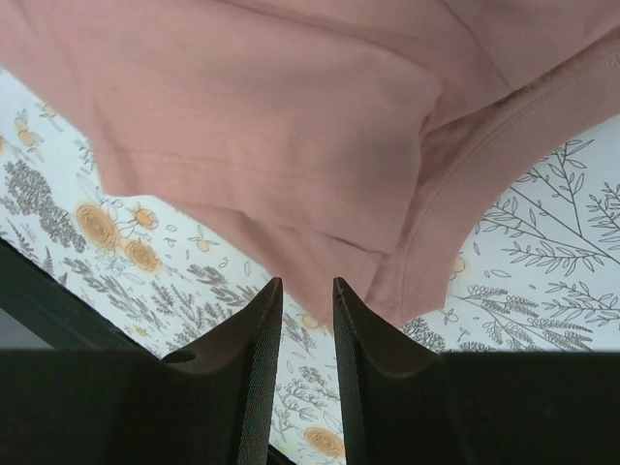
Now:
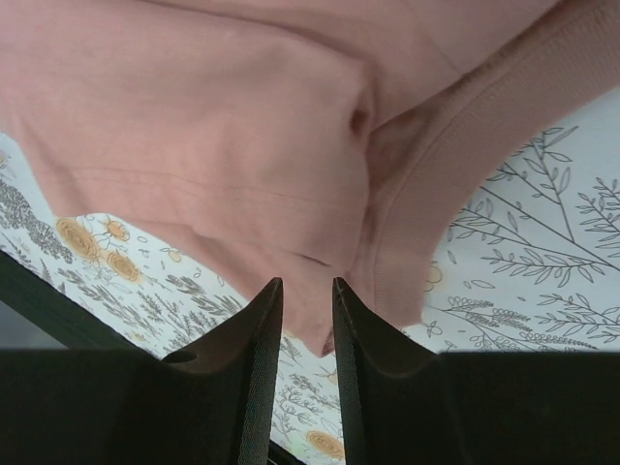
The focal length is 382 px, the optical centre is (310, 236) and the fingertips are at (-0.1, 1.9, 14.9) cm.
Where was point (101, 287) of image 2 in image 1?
[110, 277]
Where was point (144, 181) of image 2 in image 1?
[202, 166]
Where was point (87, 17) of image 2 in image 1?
[193, 15]
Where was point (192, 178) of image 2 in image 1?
[251, 166]
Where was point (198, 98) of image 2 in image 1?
[275, 94]
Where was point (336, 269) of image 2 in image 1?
[372, 256]
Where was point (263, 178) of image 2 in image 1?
[320, 169]
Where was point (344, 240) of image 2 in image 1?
[386, 228]
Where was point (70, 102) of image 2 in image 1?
[145, 89]
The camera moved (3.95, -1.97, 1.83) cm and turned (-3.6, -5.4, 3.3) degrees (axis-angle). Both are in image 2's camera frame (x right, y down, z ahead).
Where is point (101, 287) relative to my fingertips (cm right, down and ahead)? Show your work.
Match in image 1: (110, 277)
Lens distortion: small
With the camera's turn undone = (110, 277) rotated by (3.6, 5.4, -3.3) degrees = (157, 261)
Shift in x = 157 - 101 = 56 px
Pixels from centre = 157 - 310 = -153 px
Depth = (focal length × move right - pixels from centre × move ahead) / shift = (382 × 3.95 - (-153) × 1.83) / 56 = (1508.9 - (-279.99)) / 56 = 1788.89 / 56 = 31.9 cm
Right of the camera ≈ -17.6 cm
Down from the camera ≈ 4.3 cm
Offset = (right, down, depth) - fingertips = (-17.6, 4.3, 31.9) - (-0.1, 1.9, 14.9) = (-17.5, 2.4, 17.0) cm
Between the fingers? no
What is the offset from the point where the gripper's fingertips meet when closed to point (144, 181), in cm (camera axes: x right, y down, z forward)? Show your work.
Match in image 1: (202, 166)
Lens distortion: small
With the camera's turn undone = (202, 166) rotated by (3.6, 5.4, -3.3) degrees = (234, 148)
Shift in x = 234 - 144 = 90 px
Pixels from centre = 234 - 310 = -76 px
Depth = (focal length × move right - pixels from centre × move ahead) / shift = (382 × 3.95 - (-76) × 1.83) / 90 = (1508.9 - (-139.08)) / 90 = 1647.98 / 90 = 18.3 cm
Right of the camera = (x - centre x) × depth / focal length = (144 - 310) × 18.3 / 382 = -8.0 cm
Down from the camera = (y - centre y) × depth / focal length = (181 - 236) × 18.3 / 382 = -2.6 cm
Offset = (right, down, depth) - fingertips = (-8.0, -2.6, 18.3) - (-0.1, 1.9, 14.9) = (-7.9, -4.5, 3.4) cm
Between the fingers? no
